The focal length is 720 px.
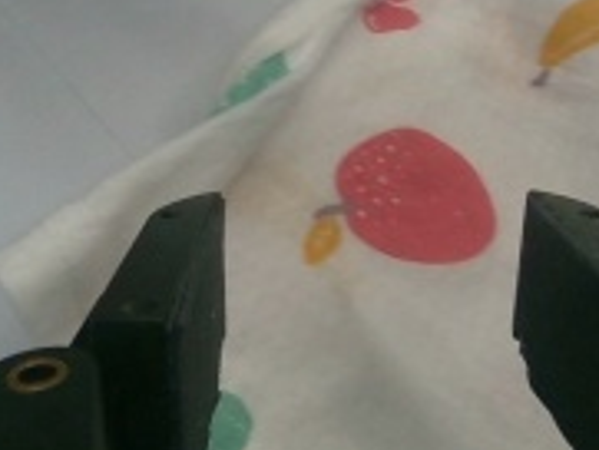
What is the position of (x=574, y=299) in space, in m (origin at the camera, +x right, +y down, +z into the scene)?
(0.032, 0.009, 0.083)

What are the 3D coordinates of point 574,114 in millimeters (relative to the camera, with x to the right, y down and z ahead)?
(67, -27, 173)

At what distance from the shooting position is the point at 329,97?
0.560 ft

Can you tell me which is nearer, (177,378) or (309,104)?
(177,378)

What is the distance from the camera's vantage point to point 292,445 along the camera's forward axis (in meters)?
0.143

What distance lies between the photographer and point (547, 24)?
177 mm

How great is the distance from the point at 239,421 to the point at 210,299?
0.064 m

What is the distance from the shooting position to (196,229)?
0.091m

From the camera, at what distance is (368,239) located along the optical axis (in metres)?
0.159

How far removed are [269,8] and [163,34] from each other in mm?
30

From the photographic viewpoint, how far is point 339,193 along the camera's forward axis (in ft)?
0.528

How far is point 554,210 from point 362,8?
10.2 cm

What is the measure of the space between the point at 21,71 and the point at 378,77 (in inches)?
3.70

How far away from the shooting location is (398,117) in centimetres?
16.8

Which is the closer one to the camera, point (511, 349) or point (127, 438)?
point (127, 438)

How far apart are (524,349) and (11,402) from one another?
0.212ft

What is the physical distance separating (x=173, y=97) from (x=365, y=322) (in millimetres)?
77

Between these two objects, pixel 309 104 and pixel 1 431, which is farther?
pixel 309 104

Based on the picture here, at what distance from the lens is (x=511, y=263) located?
16.0 cm

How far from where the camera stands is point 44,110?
183mm

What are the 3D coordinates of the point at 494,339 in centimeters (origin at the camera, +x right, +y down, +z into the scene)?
(4.2, 2.4, 15.3)
